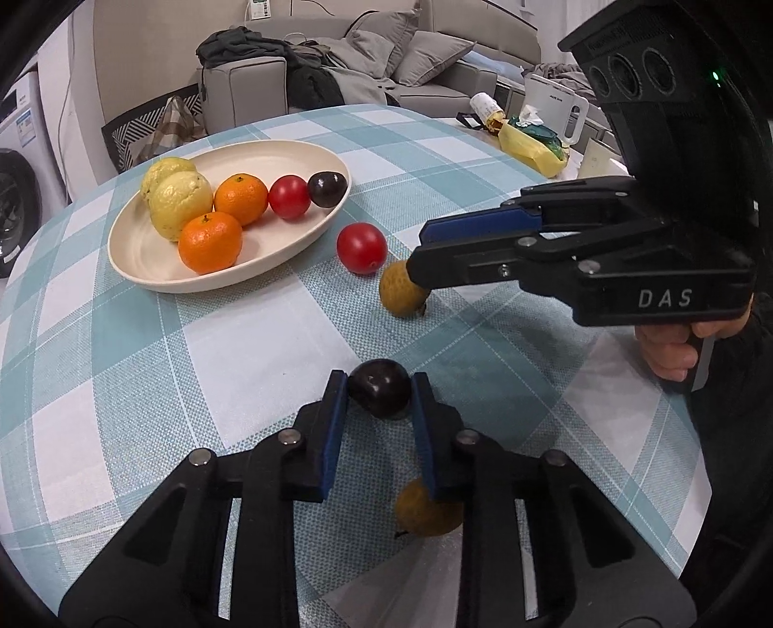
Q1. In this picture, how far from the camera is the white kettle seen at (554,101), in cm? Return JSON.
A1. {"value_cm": 55.5}

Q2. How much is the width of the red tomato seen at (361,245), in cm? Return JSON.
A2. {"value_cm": 2.9}

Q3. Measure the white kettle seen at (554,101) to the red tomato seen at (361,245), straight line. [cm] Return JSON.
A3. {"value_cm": 80.6}

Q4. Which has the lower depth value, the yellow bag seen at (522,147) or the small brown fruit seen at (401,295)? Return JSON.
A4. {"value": "small brown fruit"}

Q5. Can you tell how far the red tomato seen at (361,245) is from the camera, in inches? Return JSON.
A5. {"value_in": 6.3}

